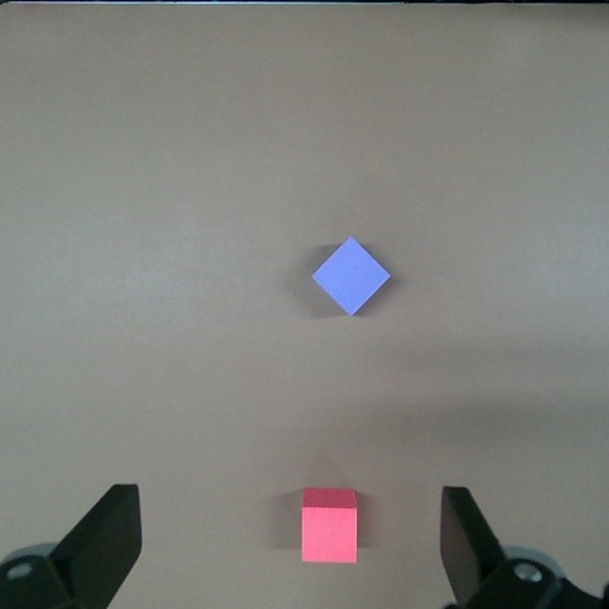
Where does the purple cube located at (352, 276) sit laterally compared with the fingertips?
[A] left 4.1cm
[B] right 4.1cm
[B] right 4.1cm

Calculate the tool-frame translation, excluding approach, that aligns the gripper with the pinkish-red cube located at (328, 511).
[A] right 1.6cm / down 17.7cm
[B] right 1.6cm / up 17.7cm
[A] right 1.6cm / down 17.7cm

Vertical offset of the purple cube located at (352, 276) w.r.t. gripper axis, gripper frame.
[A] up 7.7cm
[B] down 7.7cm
[A] up 7.7cm

